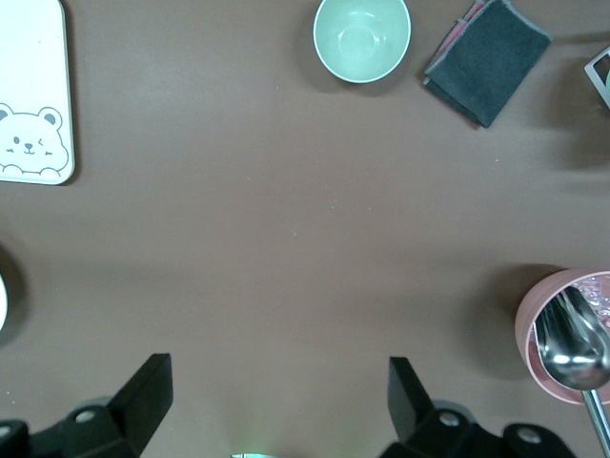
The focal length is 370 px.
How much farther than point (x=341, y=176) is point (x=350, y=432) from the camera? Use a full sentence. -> Depth-wise, point (x=350, y=432) exceeds point (x=341, y=176) by 8.8 cm.
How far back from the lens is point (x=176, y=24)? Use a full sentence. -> The camera sees point (x=176, y=24) at a depth of 50.1 cm.
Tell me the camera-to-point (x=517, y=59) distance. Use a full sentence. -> Point (x=517, y=59) is at a depth of 48.7 cm.
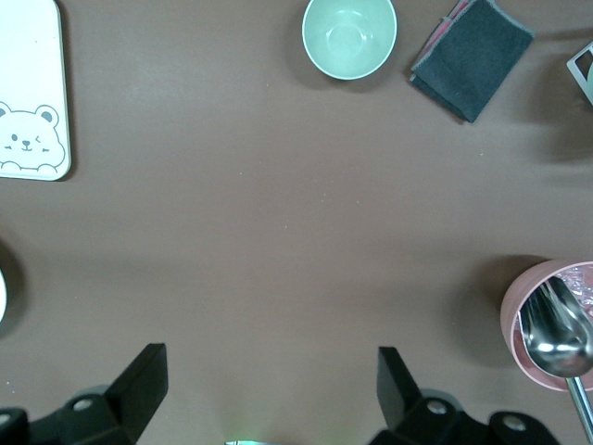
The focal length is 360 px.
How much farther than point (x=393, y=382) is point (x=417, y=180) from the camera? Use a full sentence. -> Depth-wise, point (x=417, y=180) exceeds point (x=393, y=382) by 41.5 cm.
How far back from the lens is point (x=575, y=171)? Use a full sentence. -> The camera sees point (x=575, y=171) at a depth of 52.6 cm.
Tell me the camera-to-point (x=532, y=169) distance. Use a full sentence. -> Point (x=532, y=169) is at a depth of 52.7 cm.
